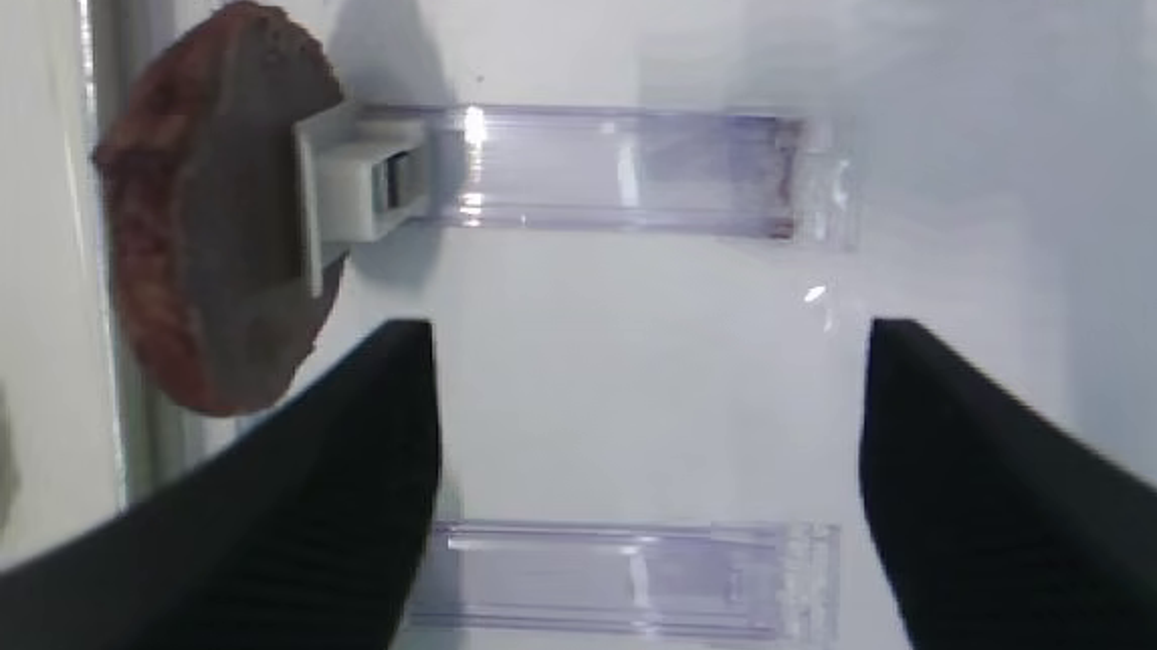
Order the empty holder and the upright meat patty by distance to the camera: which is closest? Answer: The upright meat patty.
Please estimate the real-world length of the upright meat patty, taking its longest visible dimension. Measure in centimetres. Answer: Approx. 8.5 centimeters.
